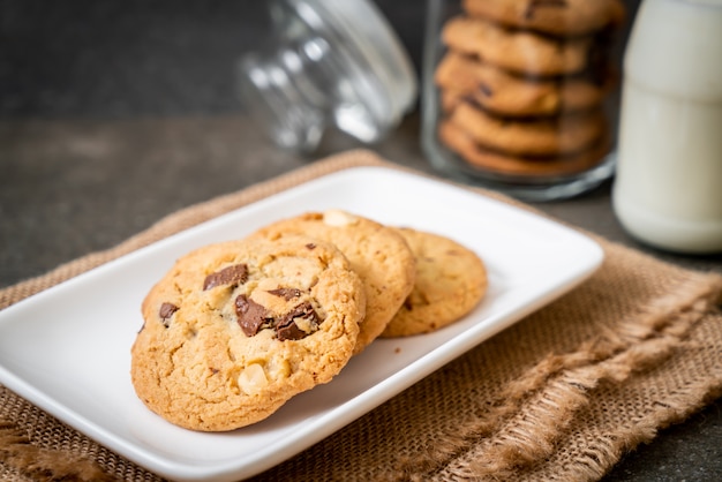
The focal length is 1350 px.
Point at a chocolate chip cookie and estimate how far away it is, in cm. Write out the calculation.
Position in the image: (246, 330)
Opposite edges: (135, 388), (354, 272)
Size in pixels = √((354 − 135)² + (388 − 272)²) = 248 px
Physical size ≈ 7.3 cm
Distance = focal length × physical size ÷ size in pixels = 1350 × 7.3 ÷ 248 = 39.7 cm
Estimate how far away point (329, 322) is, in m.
0.40
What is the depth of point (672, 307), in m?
0.48
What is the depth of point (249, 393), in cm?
38.1
